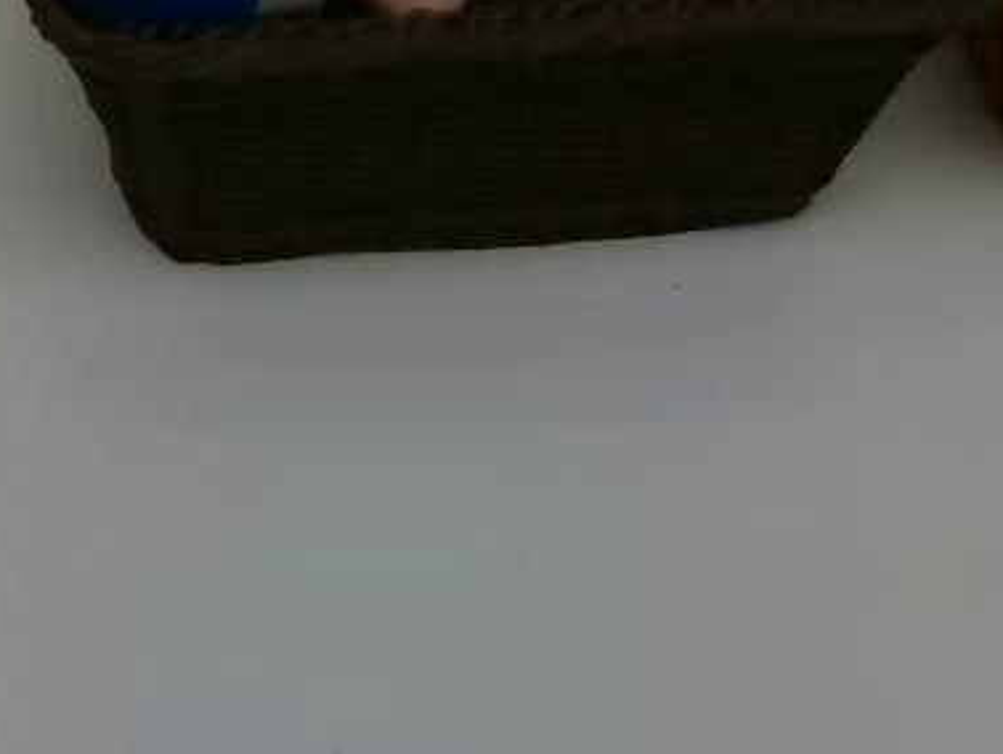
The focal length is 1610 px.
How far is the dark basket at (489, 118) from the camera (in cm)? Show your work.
True size ≈ 24.8 cm
Opposite edges: (86, 99), (887, 99)
Size in pixels = 887 - 86 = 801 px
Depth = focal length × true size / size in pixels = 1610 × 24.8 / 801 = 49.8 cm
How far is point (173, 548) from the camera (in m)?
0.467
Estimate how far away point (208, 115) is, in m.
0.471
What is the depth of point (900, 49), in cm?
48.7
